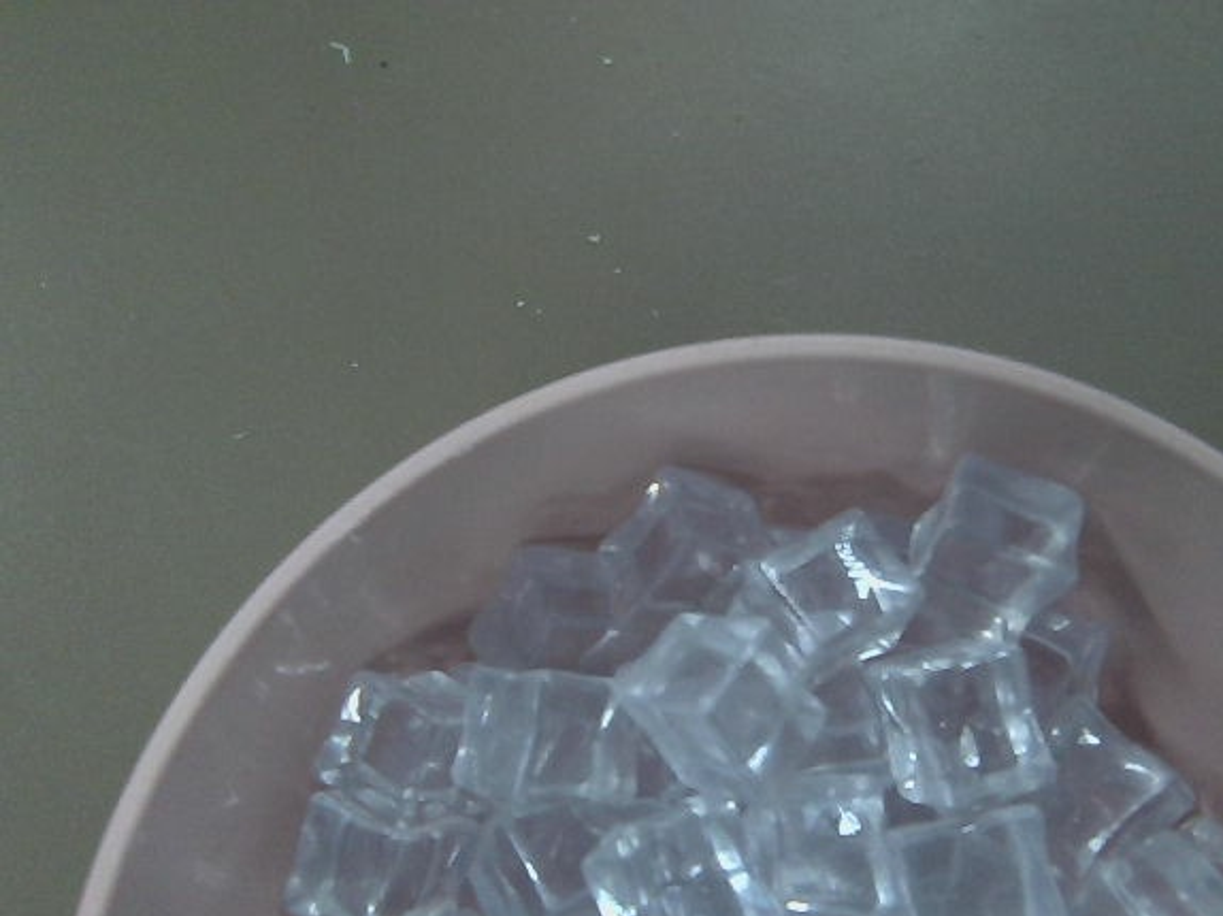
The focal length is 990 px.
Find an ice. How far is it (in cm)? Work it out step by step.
Pixel: (964, 735)
Endpoints: (942, 649), (980, 802)
Size in pixels = √((980 − 942)² + (802 − 649)²) = 158 px
Physical size ≈ 2.6 cm
Depth = focal length × physical size / size in pixels = 990 × 2.6 / 158 = 16.3 cm
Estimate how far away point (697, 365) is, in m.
0.14
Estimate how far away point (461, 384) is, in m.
0.24
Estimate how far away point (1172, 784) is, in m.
0.17
